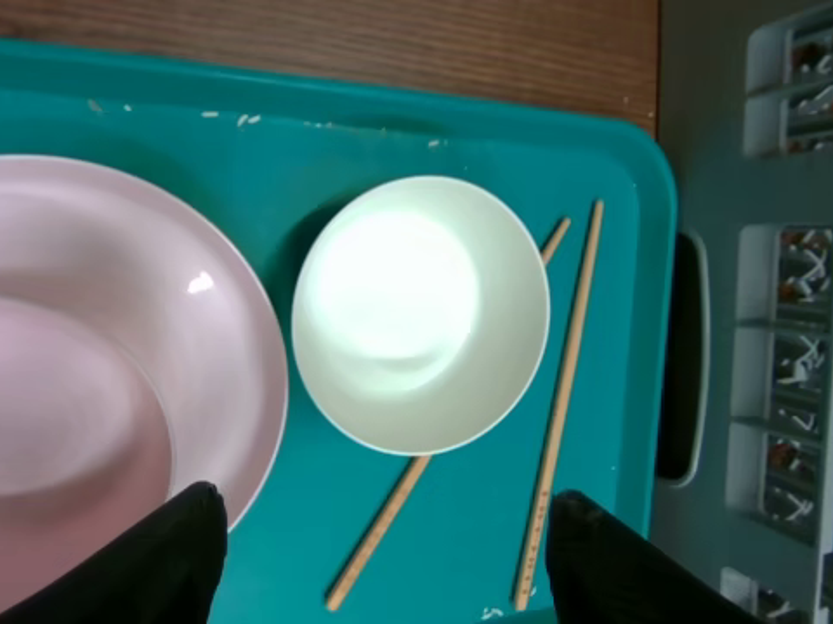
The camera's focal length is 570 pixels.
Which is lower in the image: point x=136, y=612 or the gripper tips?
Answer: In the image, point x=136, y=612 appears lower than the gripper tips.
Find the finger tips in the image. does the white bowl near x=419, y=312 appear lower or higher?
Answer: The white bowl near x=419, y=312 is higher in the image.
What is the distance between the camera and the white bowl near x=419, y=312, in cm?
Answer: It's 28.6 centimetres away.
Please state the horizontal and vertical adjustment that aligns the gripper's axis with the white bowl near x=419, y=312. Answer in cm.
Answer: Shift 1.5 centimetres right and 5.3 centimetres down.
